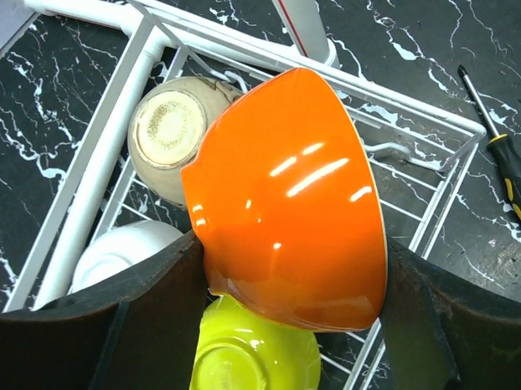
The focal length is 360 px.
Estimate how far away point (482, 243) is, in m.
0.31
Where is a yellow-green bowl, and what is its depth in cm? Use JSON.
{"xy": [255, 357], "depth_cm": 24.5}
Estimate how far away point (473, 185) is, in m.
0.31
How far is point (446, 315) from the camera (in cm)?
7.4
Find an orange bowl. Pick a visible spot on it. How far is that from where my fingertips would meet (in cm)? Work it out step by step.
Where the fingertips would meet: pixel (291, 235), depth ≈ 14.9 cm
Orange bowl: pixel (293, 197), depth ≈ 11.0 cm
Forward = object depth − fingertip depth = 11.0 − 14.9 = -3.9 cm
Right of the fingertips ≈ 0.1 cm
Down from the fingertips ≈ -1.6 cm
Total distance = √(forward² + right² + down²) = √((-3.9)² + 0.1² + (-1.6)²) = 4.2 cm
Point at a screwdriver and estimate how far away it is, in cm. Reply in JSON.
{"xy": [518, 181], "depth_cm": 28.6}
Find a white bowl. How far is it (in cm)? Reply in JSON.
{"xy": [126, 248], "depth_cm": 28.3}
